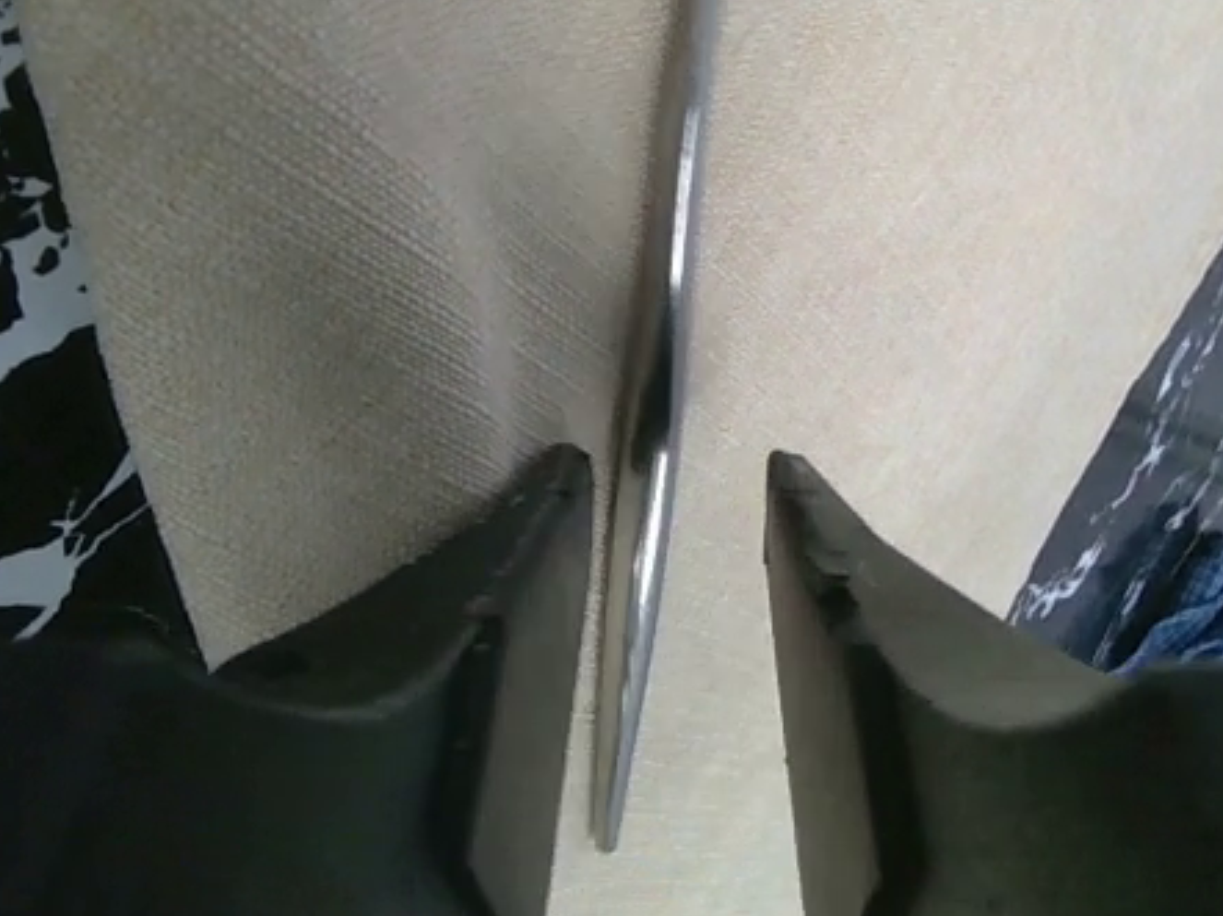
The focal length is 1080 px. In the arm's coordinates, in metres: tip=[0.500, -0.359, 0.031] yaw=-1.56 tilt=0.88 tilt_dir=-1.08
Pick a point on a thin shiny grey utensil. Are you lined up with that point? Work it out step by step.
Thin shiny grey utensil: at (648, 433)
Going straight down, the gripper lands at: (609, 447)
Error right in the image ≈ 0.006 m
Error up in the image ≈ 0.001 m
Image right, in the arm's axes = (cos(yaw), sin(yaw)) = (cos(-1.56), sin(-1.56)) = (0.011, -1.000)
Image up, in the arm's axes = (-sin(yaw), cos(yaw)) = (1.000, 0.011)
Move = error right × image right + error up × image up = 0.006 × (0.011, -1.000) + 0.001 × (1.000, 0.011) = (0.001, -0.006) m
Goal = tip + move = (0.500, -0.359) + (0.001, -0.006) = (0.501, -0.365) m
Distance to move = √(0.001² + (-0.006)²) = 0.006 m
Lined up (within 0.02 m)? 0.006 < 0.02, so yes
